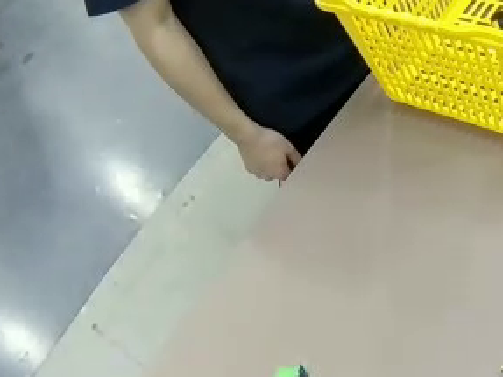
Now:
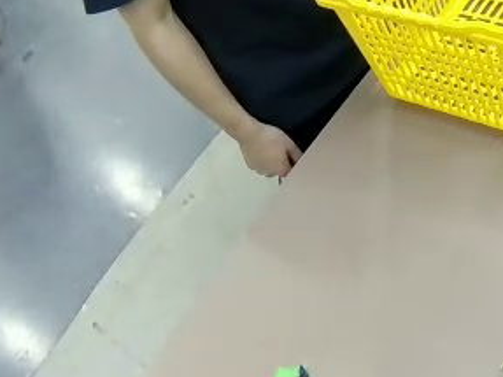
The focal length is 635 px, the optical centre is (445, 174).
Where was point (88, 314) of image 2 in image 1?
[87, 316]
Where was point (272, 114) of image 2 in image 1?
[272, 118]
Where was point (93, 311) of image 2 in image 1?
[92, 312]
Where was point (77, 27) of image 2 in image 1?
[78, 29]
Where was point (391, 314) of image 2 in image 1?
[391, 316]
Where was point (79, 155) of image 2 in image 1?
[79, 156]
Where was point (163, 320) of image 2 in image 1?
[163, 321]
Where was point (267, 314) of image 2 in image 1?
[267, 316]
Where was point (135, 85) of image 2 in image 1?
[135, 86]
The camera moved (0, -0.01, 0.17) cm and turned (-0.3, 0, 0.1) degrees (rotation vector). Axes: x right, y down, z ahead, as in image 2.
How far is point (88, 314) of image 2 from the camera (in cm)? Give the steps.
Same point in image 1: (87, 316)
Lens distortion: too large to triangulate
Depth by eye ~ 171.6 cm
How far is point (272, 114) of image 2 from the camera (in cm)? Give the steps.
Same point in image 1: (272, 118)
Lens distortion: small
With the camera's turn undone = (272, 118) rotated by (0.3, 0, -0.1) degrees = (272, 115)
Shift in y = 115 - 114 = 1 px, too small to triangulate
Depth by eye ~ 95.2 cm
